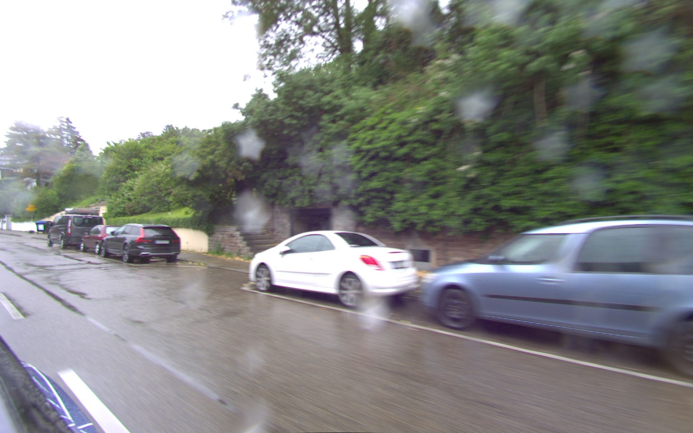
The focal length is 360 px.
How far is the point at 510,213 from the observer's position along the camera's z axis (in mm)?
8489

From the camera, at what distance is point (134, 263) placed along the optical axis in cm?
1339

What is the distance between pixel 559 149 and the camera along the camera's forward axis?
25.3 ft

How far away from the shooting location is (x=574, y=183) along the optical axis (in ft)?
25.0

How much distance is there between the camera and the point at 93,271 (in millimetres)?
14353

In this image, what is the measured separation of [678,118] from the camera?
6706mm

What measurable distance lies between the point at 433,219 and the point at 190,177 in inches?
443

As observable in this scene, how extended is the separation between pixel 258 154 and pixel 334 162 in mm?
4744

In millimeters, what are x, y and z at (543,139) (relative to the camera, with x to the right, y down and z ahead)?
(4401, -1609, 7818)

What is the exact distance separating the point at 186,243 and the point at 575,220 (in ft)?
56.3

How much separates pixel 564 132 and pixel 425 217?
3867 millimetres

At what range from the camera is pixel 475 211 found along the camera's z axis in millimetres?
9060

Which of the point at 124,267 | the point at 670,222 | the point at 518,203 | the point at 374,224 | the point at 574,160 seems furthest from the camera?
the point at 124,267

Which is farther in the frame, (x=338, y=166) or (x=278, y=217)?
(x=278, y=217)

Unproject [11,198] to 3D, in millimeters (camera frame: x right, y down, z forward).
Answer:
(-54010, -2619, 59037)

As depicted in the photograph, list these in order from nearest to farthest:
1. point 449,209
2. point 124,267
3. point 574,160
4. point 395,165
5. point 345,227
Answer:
point 574,160 → point 449,209 → point 395,165 → point 345,227 → point 124,267

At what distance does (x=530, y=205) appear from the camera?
8.26 meters

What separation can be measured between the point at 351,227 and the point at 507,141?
562 cm

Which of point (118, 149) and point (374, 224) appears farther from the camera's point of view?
point (118, 149)

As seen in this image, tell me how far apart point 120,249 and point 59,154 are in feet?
237

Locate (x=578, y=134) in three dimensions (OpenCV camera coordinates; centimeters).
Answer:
(506, -167, 768)

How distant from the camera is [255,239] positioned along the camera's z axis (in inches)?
641

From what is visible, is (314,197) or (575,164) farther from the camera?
(314,197)
